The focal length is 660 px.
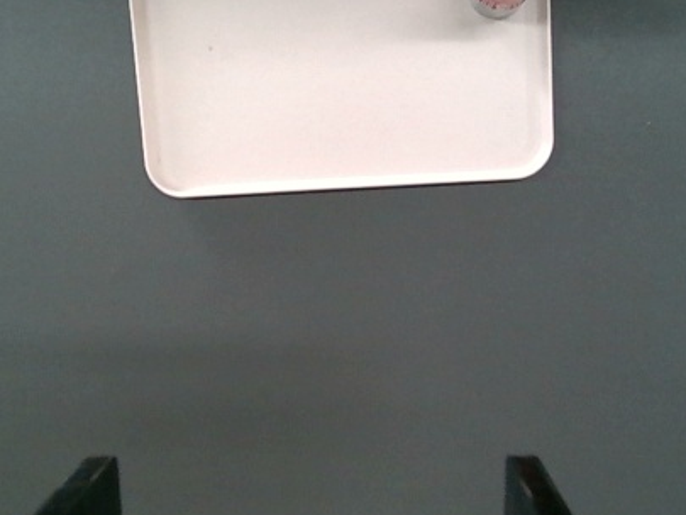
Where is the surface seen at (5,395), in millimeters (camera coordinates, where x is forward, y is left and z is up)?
(678, 350, -143)

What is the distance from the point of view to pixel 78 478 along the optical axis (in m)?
0.13

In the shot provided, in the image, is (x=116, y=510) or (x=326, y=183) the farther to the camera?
(x=326, y=183)

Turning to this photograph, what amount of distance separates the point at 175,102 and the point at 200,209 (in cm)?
10.3

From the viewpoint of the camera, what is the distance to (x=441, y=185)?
0.61 m

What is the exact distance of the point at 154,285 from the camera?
64.5 centimetres

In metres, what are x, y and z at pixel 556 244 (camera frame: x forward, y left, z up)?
(0.609, -0.200, 0.012)

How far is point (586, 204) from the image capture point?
60.1cm

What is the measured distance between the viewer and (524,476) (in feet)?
0.41

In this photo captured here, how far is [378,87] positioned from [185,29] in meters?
0.19

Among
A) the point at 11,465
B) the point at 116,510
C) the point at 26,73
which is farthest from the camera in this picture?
the point at 11,465

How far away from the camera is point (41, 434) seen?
0.68m

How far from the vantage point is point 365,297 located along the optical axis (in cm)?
63.2

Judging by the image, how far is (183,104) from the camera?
0.61 m

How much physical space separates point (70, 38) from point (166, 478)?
449 millimetres

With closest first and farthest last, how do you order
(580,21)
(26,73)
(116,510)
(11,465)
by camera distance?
(116,510) < (580,21) < (26,73) < (11,465)

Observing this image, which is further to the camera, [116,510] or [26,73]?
[26,73]

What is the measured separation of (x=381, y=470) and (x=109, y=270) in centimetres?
33.8

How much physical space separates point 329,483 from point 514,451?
188 mm

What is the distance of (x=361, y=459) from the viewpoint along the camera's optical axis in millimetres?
661

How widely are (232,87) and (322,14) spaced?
0.11 metres

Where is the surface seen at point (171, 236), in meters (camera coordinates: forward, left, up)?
(0.635, 0.166, 0.021)
